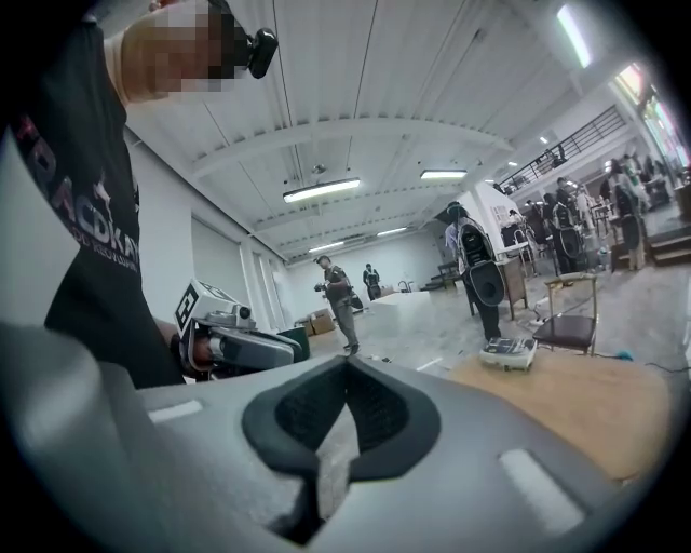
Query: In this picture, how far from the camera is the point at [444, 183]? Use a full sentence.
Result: From the viewpoint of this photo, the point at [444, 183] is 3.60 metres away.
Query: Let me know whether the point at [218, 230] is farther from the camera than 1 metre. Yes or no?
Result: yes
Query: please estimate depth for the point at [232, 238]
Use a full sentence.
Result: From the lens, the point at [232, 238] is about 2.81 metres away.
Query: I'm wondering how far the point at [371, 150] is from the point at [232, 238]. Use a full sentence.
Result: Measured point to point, the point at [232, 238] and the point at [371, 150] are 2.97 metres apart.
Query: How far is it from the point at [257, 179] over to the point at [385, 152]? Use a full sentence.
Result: The distance from the point at [257, 179] to the point at [385, 152] is 2.03 metres.
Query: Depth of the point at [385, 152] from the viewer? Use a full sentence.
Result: The distance between the lens and the point at [385, 152] is 2.22 metres.
